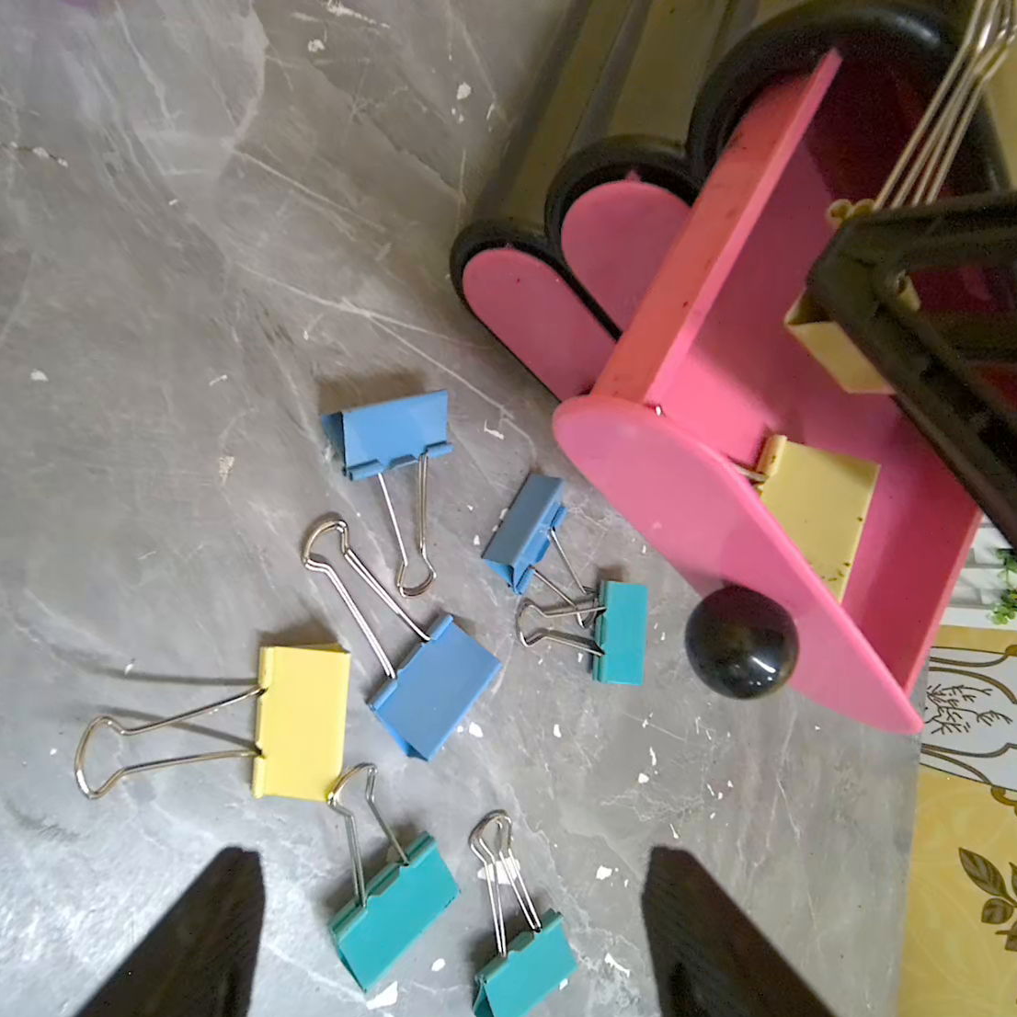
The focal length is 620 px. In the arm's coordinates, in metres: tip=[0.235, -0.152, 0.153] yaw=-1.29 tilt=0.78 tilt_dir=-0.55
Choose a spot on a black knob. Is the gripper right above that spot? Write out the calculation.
Black knob: pixel (743, 645)
Where the gripper would land: (198, 705)
Offset right in the picture ≈ 0.113 m
Offset up in the picture ≈ 0.025 m
Picture right, in the arm's axes = (cos(yaw), sin(yaw)) = (cos(-1.29), sin(-1.29)) = (0.277, -0.961)
Picture up, in the arm's axes = (-sin(yaw), cos(yaw)) = (0.961, 0.277)
Move = offset right × picture right + offset up × picture up = 0.113 × (0.277, -0.961) + 0.025 × (0.961, 0.277) = (0.055, -0.102) m
Target = tip + move = (0.235, -0.152) + (0.055, -0.102) = (0.290, -0.254) m
Length of the move = √(0.055² + (-0.102)²) = 0.116 m
Lined up (within 0.02 m)? 0.116 ≥ 0.02, so no
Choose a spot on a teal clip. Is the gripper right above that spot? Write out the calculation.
Teal clip: pixel (399, 902)
Where the gripper would land: (198, 705)
Offset right in the picture ≈ 0.075 m
Offset up in the picture ≈ -0.081 m
Picture right, in the arm's axes = (cos(yaw), sin(yaw)) = (cos(-1.29), sin(-1.29)) = (0.277, -0.961)
Picture up, in the arm's axes = (-sin(yaw), cos(yaw)) = (0.961, 0.277)
Move = offset right × picture right + offset up × picture up = 0.075 × (0.277, -0.961) + (-0.081) × (0.961, 0.277) = (-0.057, -0.095) m
Target = tip + move = (0.235, -0.152) + (-0.057, -0.095) = (0.178, -0.247) m
Length of the move = √((-0.057)² + (-0.095)²) = 0.111 m
Lined up (within 0.02 m)? 0.111 ≥ 0.02, so no
